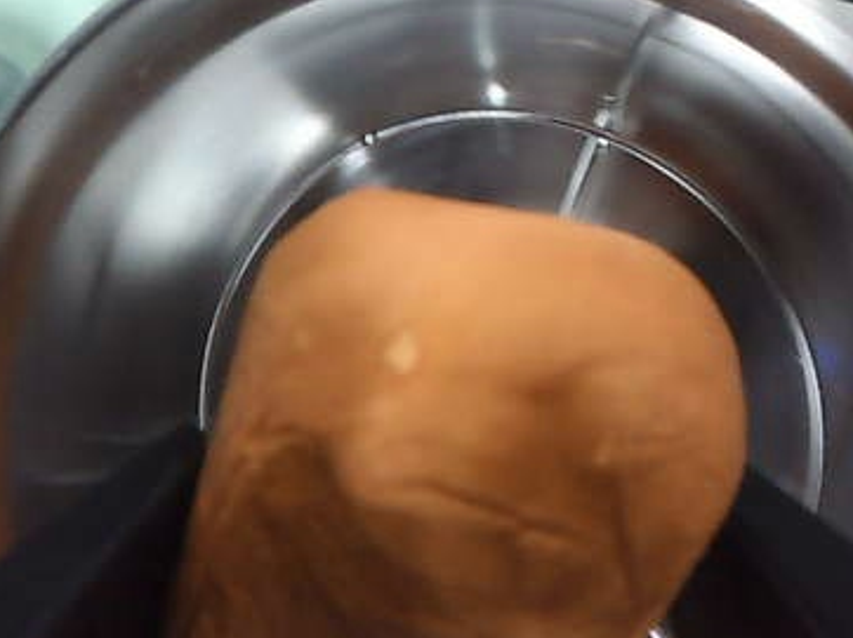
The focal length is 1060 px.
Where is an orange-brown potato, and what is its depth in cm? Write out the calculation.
Pixel: (474, 469)
Endpoints: (206, 466), (697, 555)
Span in the image = √((697 - 206)² + (555 - 466)²) = 499 px
Actual span ≈ 4.3 cm
Depth = focal length · actual span / span in the image = 1060 · 4.3 / 499 = 9.1 cm
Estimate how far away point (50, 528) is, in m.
0.095
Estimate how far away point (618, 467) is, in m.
0.085
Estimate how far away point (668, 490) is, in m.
0.085
